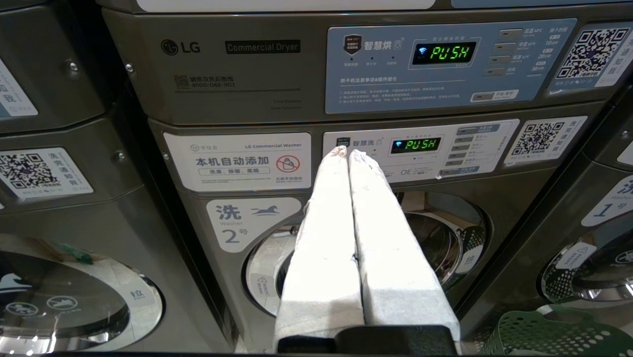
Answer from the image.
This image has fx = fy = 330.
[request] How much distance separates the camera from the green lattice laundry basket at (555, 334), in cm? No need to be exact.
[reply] 99 cm
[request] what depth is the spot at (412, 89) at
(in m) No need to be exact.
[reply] 0.40 m
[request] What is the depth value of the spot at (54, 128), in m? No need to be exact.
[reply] 0.41 m
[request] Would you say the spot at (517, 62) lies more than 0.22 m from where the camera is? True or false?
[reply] True
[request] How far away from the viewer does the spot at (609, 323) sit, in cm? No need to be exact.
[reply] 100 cm
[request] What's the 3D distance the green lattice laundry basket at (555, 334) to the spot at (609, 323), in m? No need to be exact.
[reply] 0.17 m
